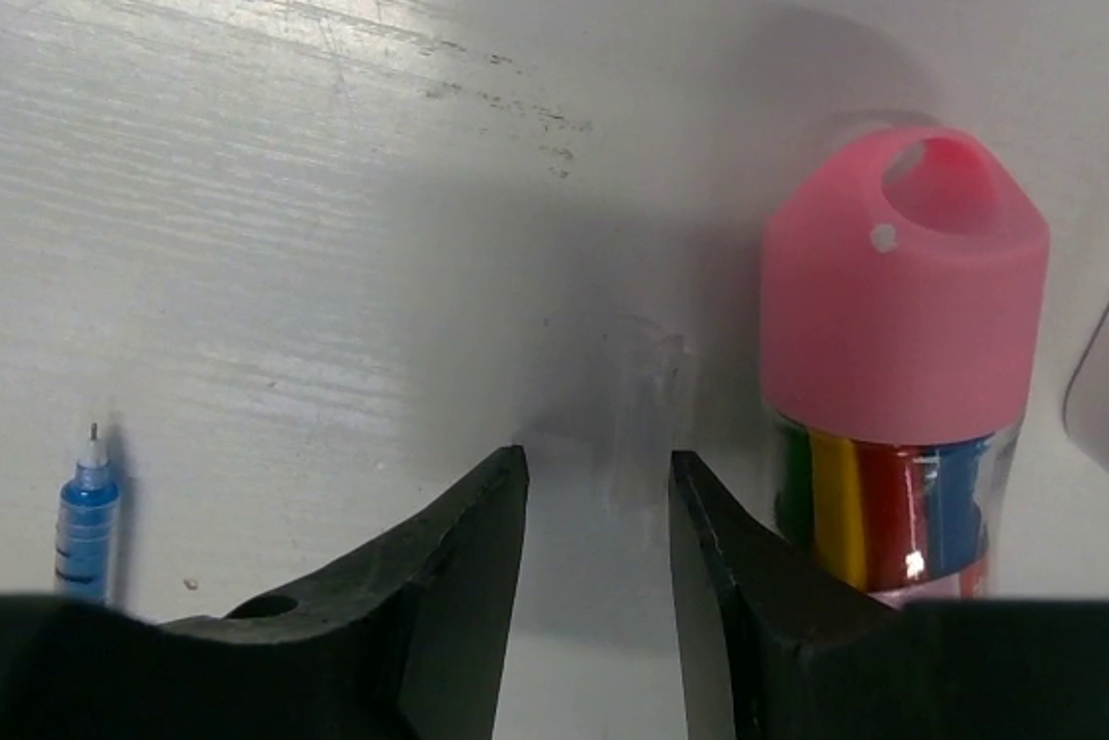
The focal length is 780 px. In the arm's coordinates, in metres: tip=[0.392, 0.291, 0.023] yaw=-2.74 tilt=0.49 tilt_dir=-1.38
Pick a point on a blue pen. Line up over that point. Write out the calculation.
Blue pen: at (89, 497)
Going straight down, the gripper lands at: (592, 458)
Offset right in the image ~ -0.091 m
Offset up in the image ~ 0.002 m
Image right, in the arm's axes = (cos(yaw), sin(yaw)) = (cos(-2.74), sin(-2.74)) = (-0.920, -0.391)
Image up, in the arm's axes = (-sin(yaw), cos(yaw)) = (0.391, -0.920)
Move = offset right * image right + offset up * image up = -0.091 * (-0.920, -0.391) + 0.002 * (0.391, -0.920) = (0.085, 0.034) m
Target = tip + move = (0.392, 0.291) + (0.085, 0.034) = (0.477, 0.325) m
Length of the move = sqrt(0.085**2 + 0.034**2) = 0.092 m
Lined up before moving (within 0.02 m)? 0.092 >= 0.02, so no
